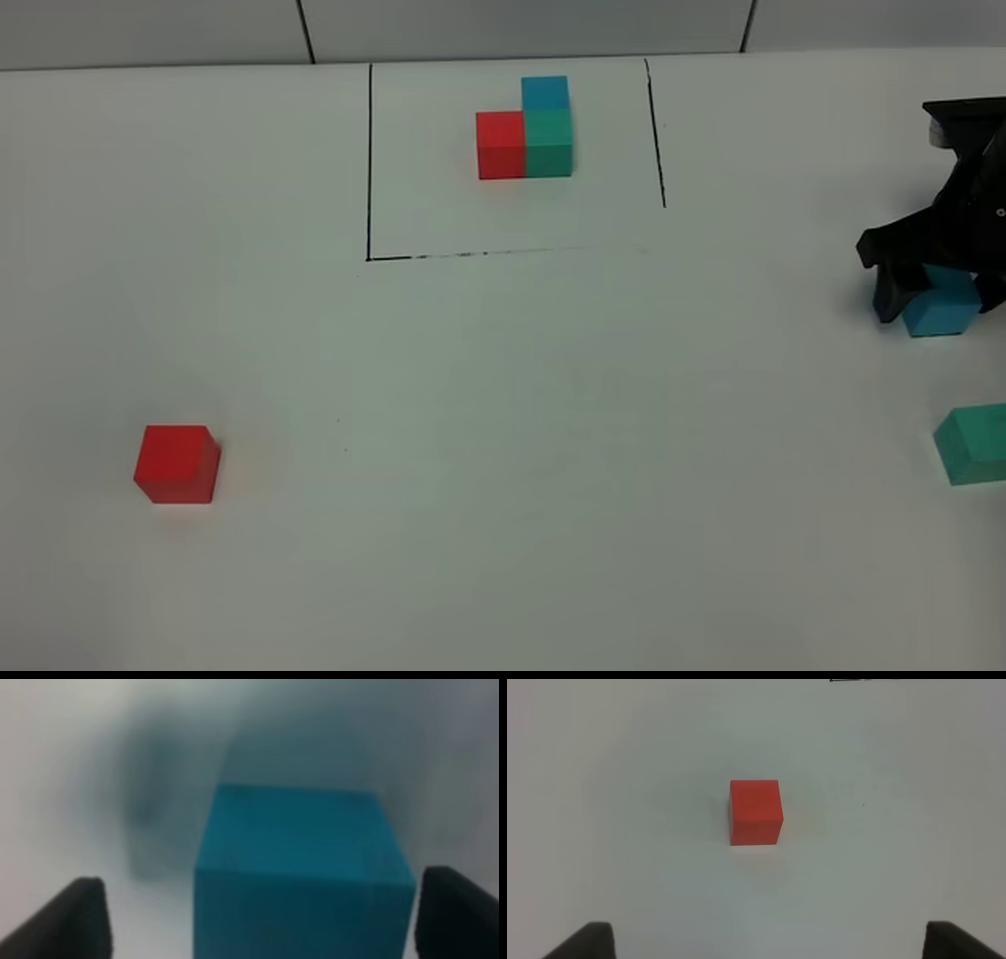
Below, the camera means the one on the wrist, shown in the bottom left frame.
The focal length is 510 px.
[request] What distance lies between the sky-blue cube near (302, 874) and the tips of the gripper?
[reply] approx. 28 millimeters
